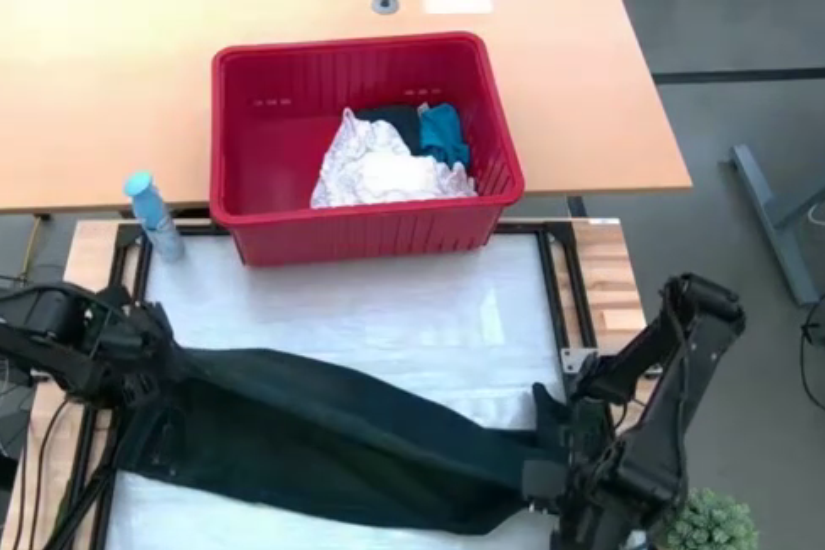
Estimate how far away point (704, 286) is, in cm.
67.8
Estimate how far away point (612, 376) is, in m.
0.875
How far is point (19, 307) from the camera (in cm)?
62.9
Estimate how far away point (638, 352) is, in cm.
80.6
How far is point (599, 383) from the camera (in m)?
0.883
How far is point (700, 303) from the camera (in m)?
0.675
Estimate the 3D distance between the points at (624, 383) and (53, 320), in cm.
83.7
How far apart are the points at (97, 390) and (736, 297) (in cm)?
94.4
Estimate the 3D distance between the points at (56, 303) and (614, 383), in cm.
82.9
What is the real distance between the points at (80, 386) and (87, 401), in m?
0.038
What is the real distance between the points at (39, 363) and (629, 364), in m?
0.922
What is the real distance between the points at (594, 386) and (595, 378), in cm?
2.4
